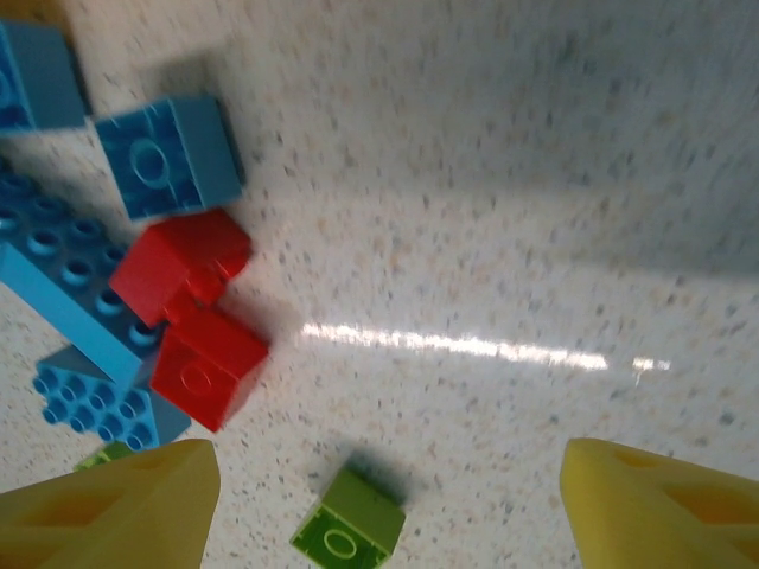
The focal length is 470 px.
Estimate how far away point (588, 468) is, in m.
0.082
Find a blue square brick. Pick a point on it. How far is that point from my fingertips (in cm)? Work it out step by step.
Where the fingertips would meet: at (388, 461), depth ≈ 9.3 cm
Blue square brick: at (166, 154), depth ≈ 13.4 cm
Forward = object depth − fingertip depth = 13.4 − 9.3 = 4.1 cm
Right of the fingertips ≈ -6.4 cm
Down from the fingertips ≈ -7.4 cm
Straight-line distance = √(forward² + right² + down²) = √(4.1² + (-6.4)² + (-7.4)²) = 10.6 cm
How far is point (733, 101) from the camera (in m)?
0.105
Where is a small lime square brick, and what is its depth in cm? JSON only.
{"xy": [350, 528], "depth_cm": 16.8}
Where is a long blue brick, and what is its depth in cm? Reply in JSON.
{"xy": [59, 296], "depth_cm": 16.0}
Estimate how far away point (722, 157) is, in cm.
10.9
